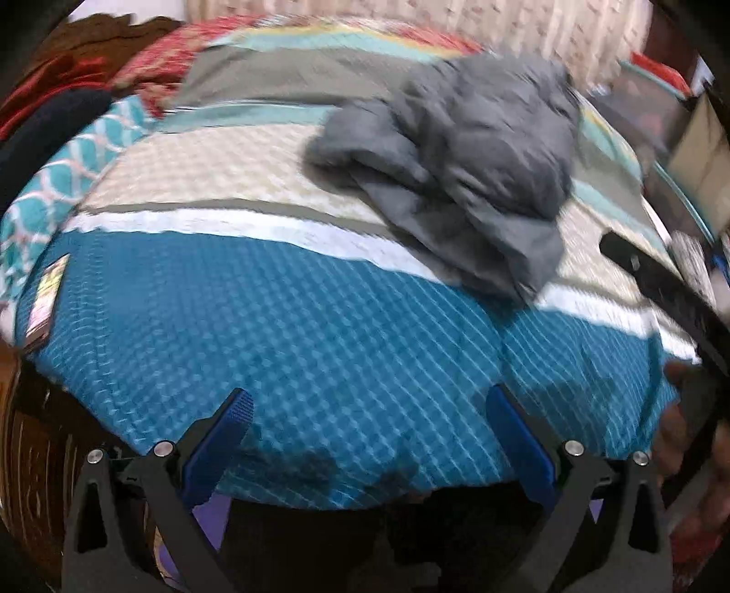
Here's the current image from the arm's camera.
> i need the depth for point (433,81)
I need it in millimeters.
around 271 millimeters
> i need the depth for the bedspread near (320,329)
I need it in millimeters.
around 221 millimeters
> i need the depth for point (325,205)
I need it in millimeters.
around 311 millimeters
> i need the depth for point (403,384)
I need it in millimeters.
around 207 millimeters
